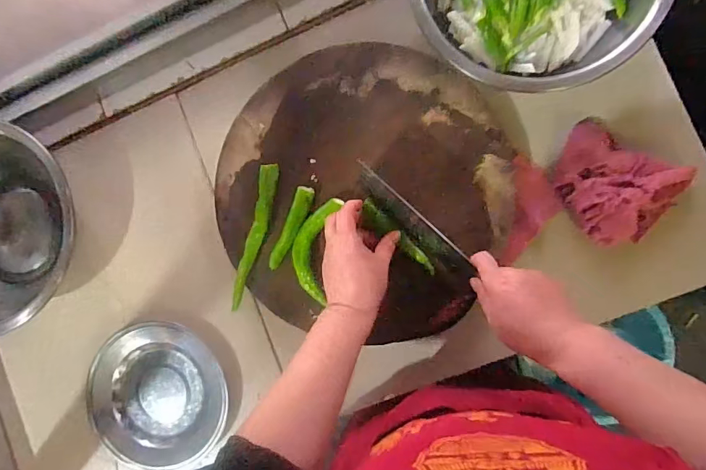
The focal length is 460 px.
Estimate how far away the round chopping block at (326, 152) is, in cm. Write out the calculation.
Endpoints: (213, 192), (513, 194)
Actual size: about 38.3 cm
Size in the image = sqrt((513 - 213)^2 + (194 - 192)^2) = 300 px
Depth = focal length * actual size / size in the image = 460 * 38.3 / 300 = 58.7 cm
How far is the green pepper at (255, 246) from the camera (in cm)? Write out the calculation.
Endpoints: (270, 164), (237, 309)
Actual size: about 18.9 cm
Size in the image = sqrt((270 - 237)^2 + (309 - 164)^2) = 149 px
Depth = focal length * actual size / size in the image = 460 * 18.9 / 149 = 58.3 cm
